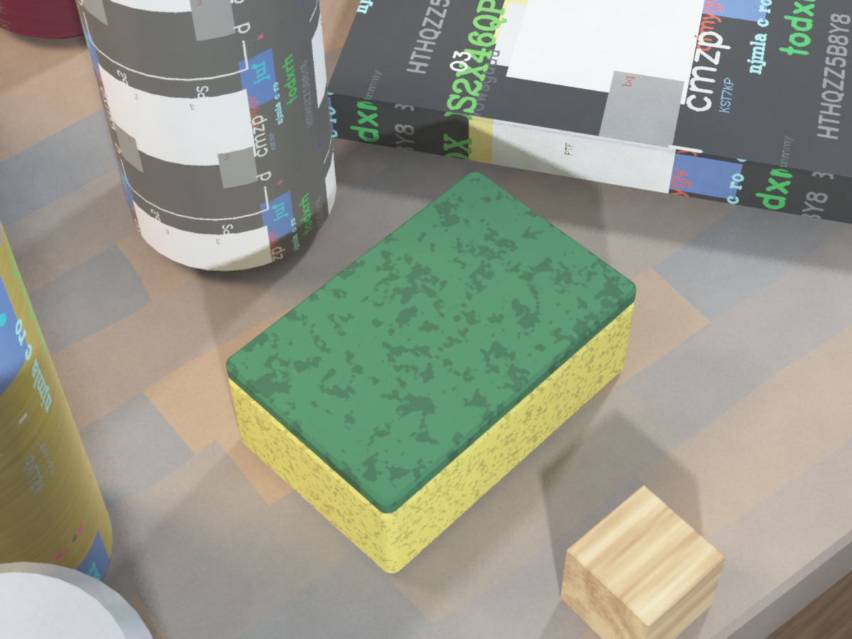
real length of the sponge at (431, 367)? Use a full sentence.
At full length, the sponge at (431, 367) measures close to 102 mm.
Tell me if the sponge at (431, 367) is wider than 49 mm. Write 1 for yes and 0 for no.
1
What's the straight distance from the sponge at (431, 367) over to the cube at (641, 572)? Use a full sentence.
Going straight from the sponge at (431, 367) to the cube at (641, 572) covers 75 mm.
